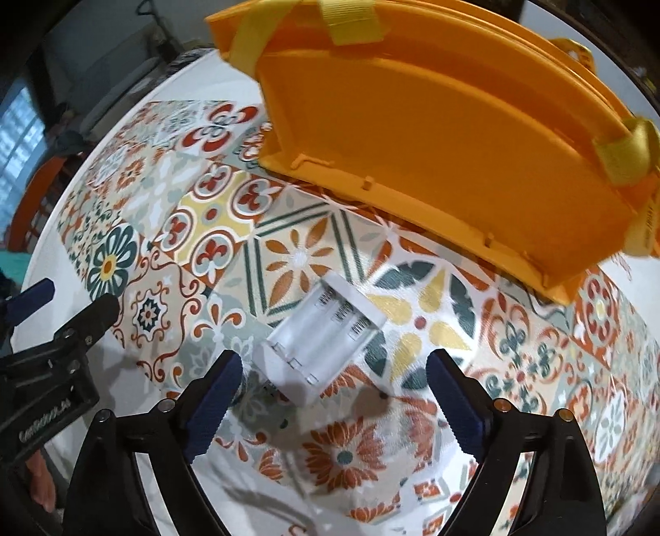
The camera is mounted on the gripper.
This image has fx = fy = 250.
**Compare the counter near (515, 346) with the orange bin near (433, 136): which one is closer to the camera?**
The orange bin is in front.

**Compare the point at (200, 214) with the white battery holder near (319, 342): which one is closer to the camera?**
The white battery holder near (319, 342) is in front.

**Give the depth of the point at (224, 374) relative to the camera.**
Its depth is about 8.8 centimeters.

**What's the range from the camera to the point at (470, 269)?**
Somewhere near 16.6 centimeters.

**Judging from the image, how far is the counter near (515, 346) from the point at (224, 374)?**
18.5 centimeters

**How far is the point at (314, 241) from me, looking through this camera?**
I'd estimate 17.8 centimeters.

